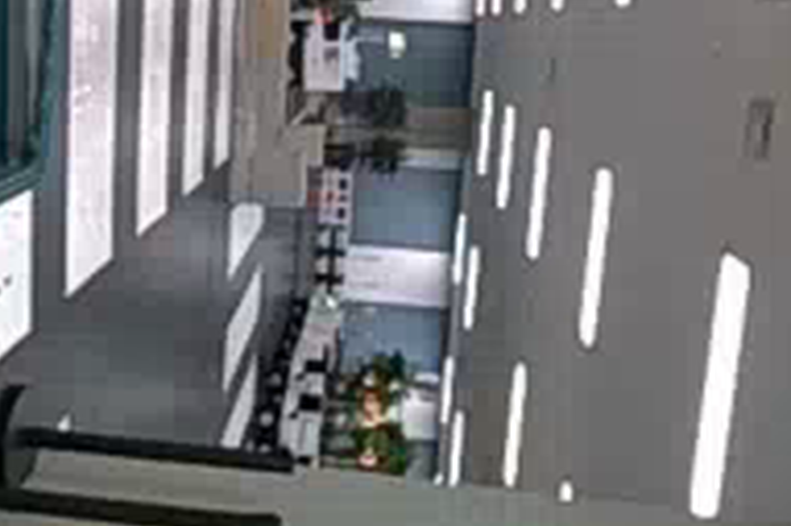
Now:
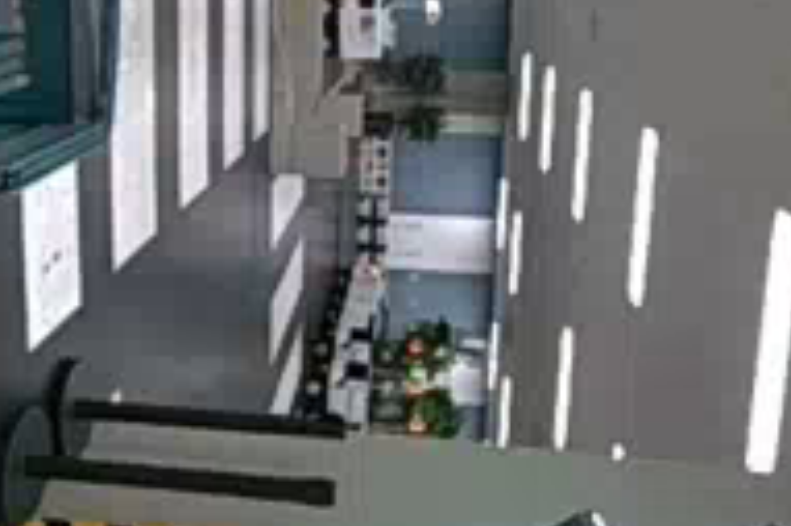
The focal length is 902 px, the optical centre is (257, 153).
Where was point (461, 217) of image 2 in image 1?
[420, 250]
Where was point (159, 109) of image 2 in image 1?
[118, 135]
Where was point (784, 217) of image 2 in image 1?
[731, 262]
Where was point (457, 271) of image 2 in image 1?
[414, 304]
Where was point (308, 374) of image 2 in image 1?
[261, 405]
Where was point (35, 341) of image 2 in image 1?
out of view
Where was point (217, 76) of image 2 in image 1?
[179, 103]
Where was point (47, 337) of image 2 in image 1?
out of view
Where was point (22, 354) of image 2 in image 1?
out of view
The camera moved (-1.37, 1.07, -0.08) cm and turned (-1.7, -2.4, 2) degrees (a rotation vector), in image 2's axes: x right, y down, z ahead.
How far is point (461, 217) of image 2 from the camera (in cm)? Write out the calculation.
Match in image 1: (420, 250)
Lens distortion: small
Without the rotation = (420, 250) rotated by (1.7, 2.4, -2) degrees = (462, 217)
Disparity in x = 462 - 461 = 1 px, too small to triangulate
Depth by eye ~ 1390.5 cm
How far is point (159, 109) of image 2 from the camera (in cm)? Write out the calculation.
Match in image 1: (118, 135)
Lens distortion: small
Without the rotation = (118, 135) rotated by (1.7, 2.4, -2) degrees = (155, 113)
Disparity in x = 155 - 159 = -4 px, too small to triangulate
Depth by eye ~ 376.4 cm
